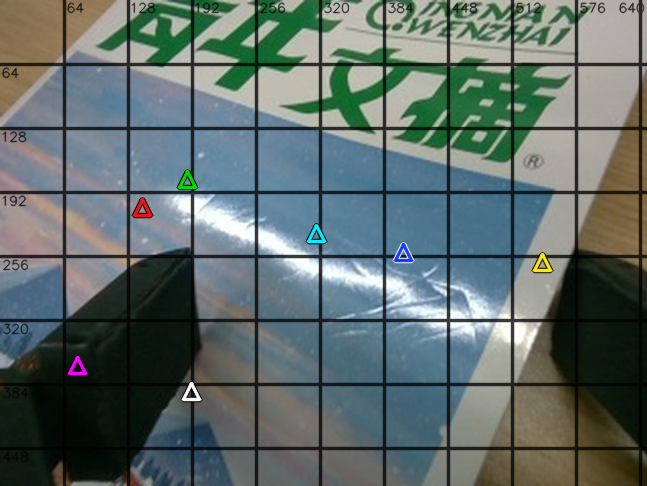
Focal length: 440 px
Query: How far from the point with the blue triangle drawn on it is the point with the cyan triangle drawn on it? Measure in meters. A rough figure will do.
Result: Roughly 0.02 m in a straight line.
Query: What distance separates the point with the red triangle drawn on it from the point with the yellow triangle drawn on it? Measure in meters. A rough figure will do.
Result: My estimate is 0.10 m.
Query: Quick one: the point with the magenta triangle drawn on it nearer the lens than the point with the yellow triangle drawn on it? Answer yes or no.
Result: yes
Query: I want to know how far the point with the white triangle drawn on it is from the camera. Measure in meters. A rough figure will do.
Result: Looks like 0.09 m.
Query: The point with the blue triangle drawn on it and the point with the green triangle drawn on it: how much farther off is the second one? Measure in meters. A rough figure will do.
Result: My estimate is 0.03 m.
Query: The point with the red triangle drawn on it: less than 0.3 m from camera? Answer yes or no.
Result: yes
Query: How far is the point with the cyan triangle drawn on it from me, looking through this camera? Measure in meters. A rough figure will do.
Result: Estimated at 0.10 m.
